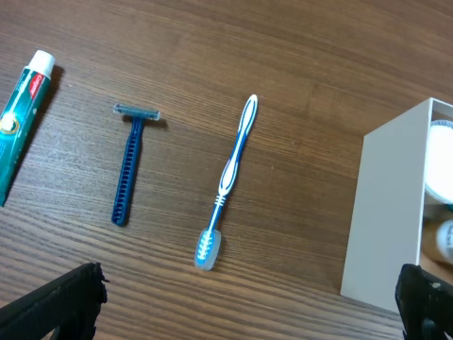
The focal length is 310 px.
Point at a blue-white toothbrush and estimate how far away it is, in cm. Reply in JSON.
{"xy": [208, 246], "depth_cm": 27.4}
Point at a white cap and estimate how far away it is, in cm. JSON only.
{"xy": [41, 61], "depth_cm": 28.0}
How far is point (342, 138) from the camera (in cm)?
35.6
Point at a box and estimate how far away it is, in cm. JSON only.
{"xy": [384, 242], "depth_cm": 26.7}
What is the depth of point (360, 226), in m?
0.314
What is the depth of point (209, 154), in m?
0.317
